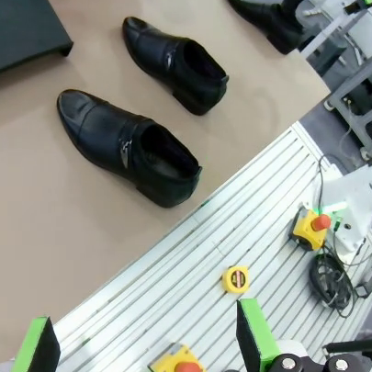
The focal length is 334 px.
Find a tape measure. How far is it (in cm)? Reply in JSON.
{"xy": [236, 278], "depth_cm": 70.6}
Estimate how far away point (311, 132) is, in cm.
217.5
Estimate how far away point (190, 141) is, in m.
0.62
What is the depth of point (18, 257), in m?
0.46
